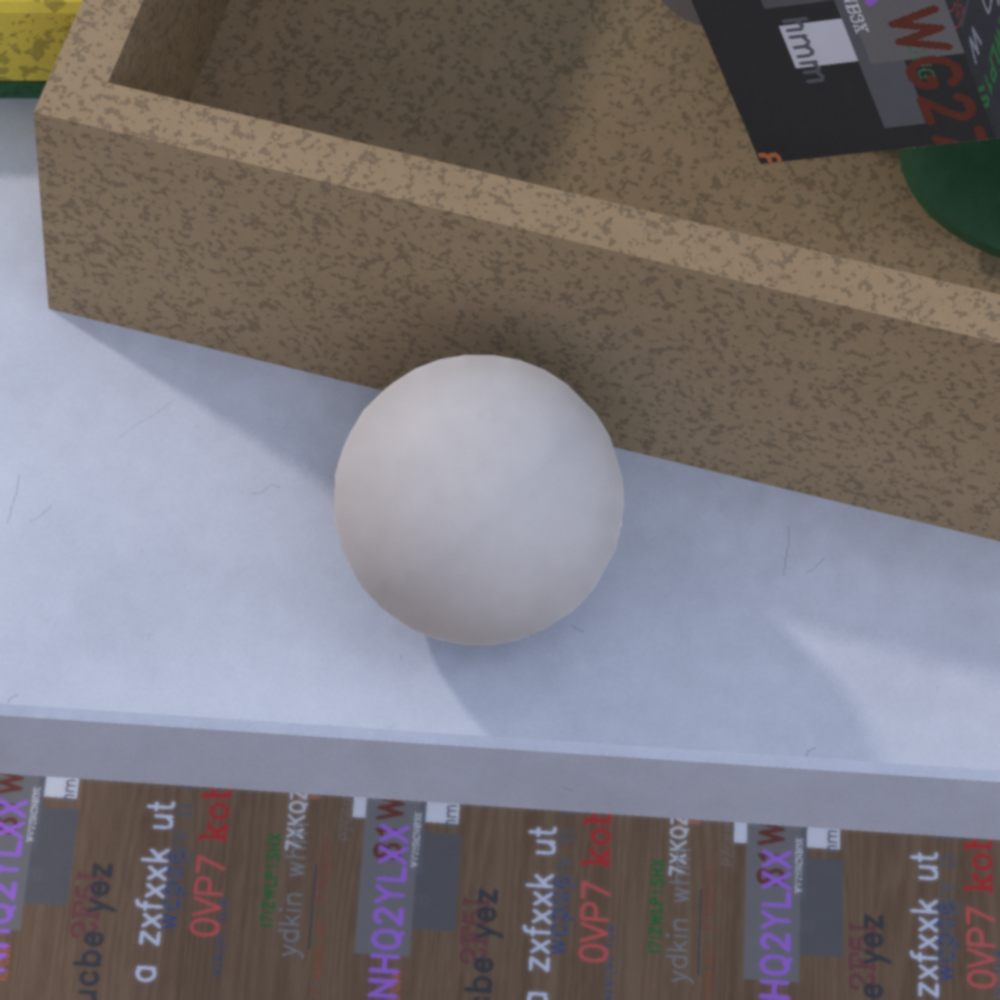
* **range to the spot at x=335, y=973:** 1728 millimeters.
* **measured depth of the ball @ x=478, y=499:** 957 millimeters.
* **measured depth of the spot at x=893, y=264:** 1074 millimeters.
